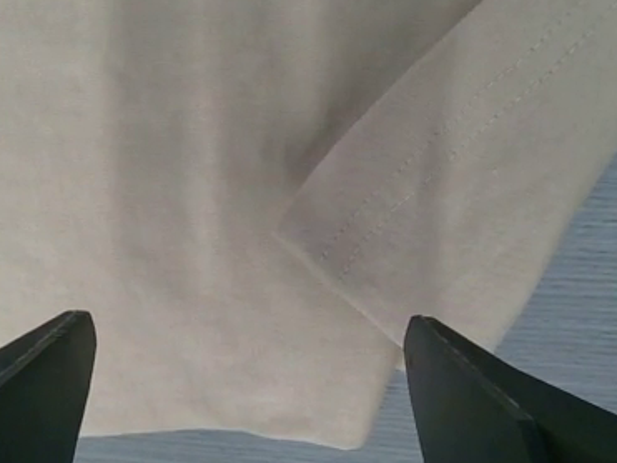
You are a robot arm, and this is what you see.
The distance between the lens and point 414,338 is 14.6 cm.
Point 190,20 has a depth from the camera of 16.8 cm.
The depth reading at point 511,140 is 17.4 cm.
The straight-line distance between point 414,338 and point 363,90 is 6.6 cm.
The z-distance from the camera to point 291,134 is 17.8 cm.
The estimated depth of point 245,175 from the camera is 18.3 cm.
